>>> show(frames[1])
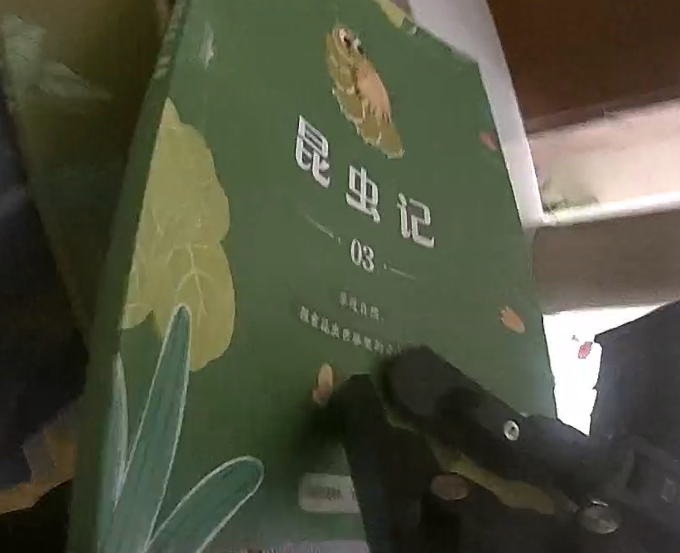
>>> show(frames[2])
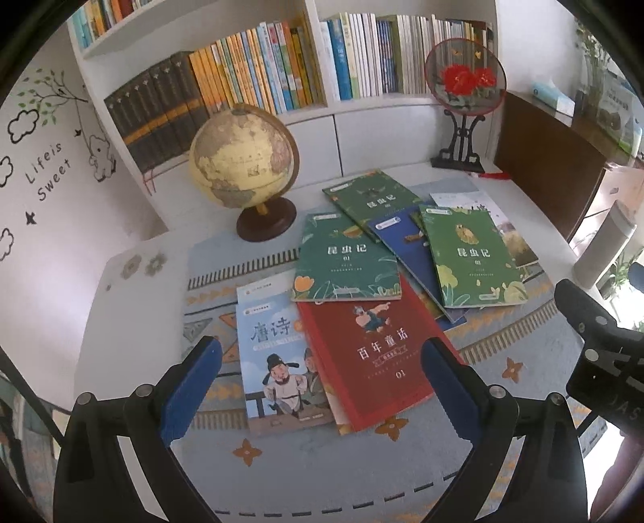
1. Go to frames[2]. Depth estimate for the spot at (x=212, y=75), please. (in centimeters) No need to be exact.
45 centimetres
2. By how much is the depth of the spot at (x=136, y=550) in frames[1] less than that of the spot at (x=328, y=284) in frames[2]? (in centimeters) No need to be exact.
33 centimetres
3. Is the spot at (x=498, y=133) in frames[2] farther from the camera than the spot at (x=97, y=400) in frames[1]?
Yes
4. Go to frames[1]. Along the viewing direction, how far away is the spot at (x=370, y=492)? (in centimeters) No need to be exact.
8 centimetres
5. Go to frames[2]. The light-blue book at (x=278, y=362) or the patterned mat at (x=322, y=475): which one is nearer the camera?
The patterned mat
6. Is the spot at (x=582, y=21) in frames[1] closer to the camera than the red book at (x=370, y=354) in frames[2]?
No
